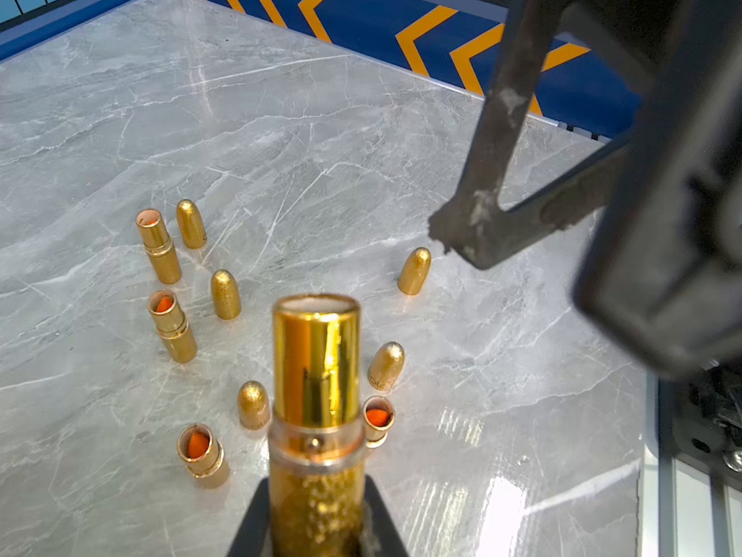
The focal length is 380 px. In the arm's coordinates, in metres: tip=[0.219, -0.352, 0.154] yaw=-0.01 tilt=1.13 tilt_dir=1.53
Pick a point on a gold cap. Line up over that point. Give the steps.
Gold cap: at (316, 320)
Spot straight below the gripper: (318, 494)
Offset right in the picture ≈ -0.004 m
Offset up in the picture ≈ 0.015 m
Picture right, in the arm's axes = (cos(yaw), sin(yaw)) = (cos(-0.01), sin(-0.01)) = (1.000, -0.010)
Picture up, in the arm's axes = (-sin(yaw), cos(yaw)) = (0.010, 1.000)
Move = offset right * picture right + offset up * picture up = -0.004 * (1.000, -0.010) + 0.015 * (0.010, 1.000) = (-0.004, 0.015) m
Goal = tip + move = (0.219, -0.352) + (-0.004, 0.015) = (0.215, -0.337) m
Length of the move = sqrt((-0.004)^2 + 0.015^2) = 0.016 m
Lined up already (within 0.02 m)? 0.016 < 0.02, so yes
